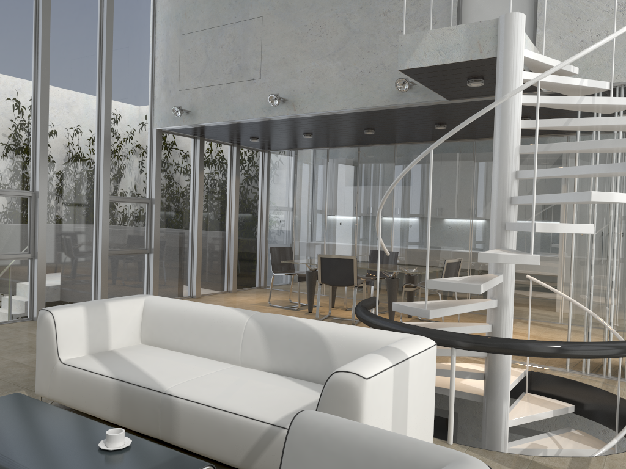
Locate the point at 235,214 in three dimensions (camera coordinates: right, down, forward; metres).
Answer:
(-1.41, -0.36, 9.81)

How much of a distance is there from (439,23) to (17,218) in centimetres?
546

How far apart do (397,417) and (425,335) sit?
866 millimetres

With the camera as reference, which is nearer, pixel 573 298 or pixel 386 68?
pixel 573 298

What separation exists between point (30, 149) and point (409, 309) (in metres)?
5.40

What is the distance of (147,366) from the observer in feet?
11.6

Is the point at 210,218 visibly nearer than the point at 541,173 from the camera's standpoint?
No

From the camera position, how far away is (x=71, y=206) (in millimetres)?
7248

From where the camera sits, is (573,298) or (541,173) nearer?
(541,173)

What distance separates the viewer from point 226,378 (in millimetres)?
3301

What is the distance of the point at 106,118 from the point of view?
296 inches

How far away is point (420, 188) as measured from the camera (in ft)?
29.0

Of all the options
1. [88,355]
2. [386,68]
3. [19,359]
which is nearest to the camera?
[88,355]

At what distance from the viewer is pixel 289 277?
10263 millimetres

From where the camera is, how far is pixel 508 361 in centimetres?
422

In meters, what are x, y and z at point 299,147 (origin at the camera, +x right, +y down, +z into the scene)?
(-0.24, -1.59, 9.92)

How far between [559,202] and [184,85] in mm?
5892

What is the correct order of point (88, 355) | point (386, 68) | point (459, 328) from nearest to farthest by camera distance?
point (88, 355), point (459, 328), point (386, 68)

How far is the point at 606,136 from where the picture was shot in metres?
5.27

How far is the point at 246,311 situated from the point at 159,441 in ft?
3.28

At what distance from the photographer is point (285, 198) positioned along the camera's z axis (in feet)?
33.8

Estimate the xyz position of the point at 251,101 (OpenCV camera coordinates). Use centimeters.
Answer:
(-82, -177, 722)

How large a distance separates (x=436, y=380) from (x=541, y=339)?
8.23 feet
